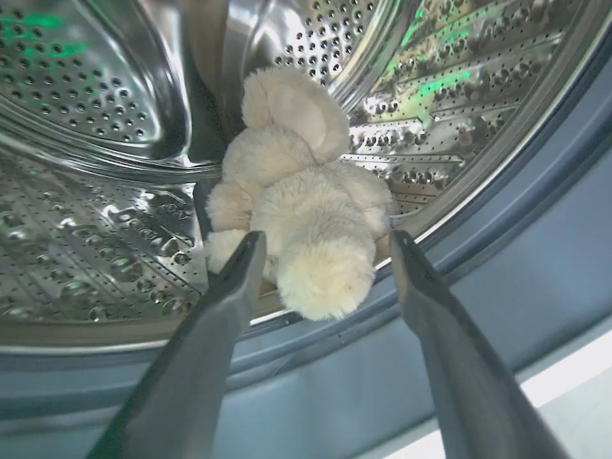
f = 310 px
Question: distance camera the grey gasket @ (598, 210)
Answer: 130 mm

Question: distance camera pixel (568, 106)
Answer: 153 mm

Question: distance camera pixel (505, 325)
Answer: 150 mm

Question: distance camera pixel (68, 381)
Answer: 137 mm

